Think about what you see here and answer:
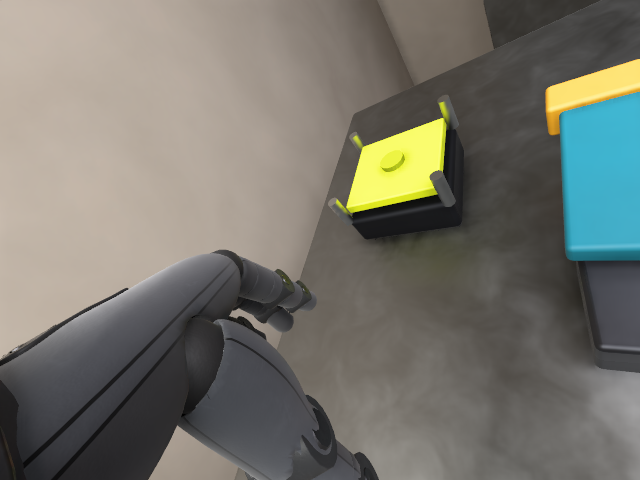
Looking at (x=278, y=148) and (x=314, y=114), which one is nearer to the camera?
(x=278, y=148)

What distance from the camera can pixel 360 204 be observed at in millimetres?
435

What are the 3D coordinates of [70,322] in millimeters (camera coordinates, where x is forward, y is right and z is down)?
(70, -59, 20)

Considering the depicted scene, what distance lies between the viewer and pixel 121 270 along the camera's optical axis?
0.576 meters

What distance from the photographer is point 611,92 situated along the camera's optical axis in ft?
0.952

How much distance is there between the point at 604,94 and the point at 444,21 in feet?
6.561

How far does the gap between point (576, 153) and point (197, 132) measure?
2.436ft

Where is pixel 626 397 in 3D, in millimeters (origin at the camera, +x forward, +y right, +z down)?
(235, 244, 125)

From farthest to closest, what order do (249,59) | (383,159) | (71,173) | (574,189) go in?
(249,59) → (71,173) → (383,159) → (574,189)

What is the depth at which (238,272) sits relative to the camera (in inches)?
4.85

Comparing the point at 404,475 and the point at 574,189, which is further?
the point at 404,475

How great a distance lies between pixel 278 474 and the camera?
85 millimetres

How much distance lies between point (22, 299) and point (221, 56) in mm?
736

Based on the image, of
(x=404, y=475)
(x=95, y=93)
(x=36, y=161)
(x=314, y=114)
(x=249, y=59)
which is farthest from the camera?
(x=314, y=114)

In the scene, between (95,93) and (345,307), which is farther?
(95,93)

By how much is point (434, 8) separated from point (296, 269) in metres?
1.862

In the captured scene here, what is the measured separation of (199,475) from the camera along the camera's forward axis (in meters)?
0.642

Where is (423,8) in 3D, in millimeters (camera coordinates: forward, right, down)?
(1792, 627, -1403)

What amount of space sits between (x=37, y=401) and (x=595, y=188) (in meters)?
0.359

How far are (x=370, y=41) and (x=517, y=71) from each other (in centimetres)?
140.9

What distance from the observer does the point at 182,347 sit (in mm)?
72

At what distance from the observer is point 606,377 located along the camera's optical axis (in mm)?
248

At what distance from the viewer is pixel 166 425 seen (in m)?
0.061
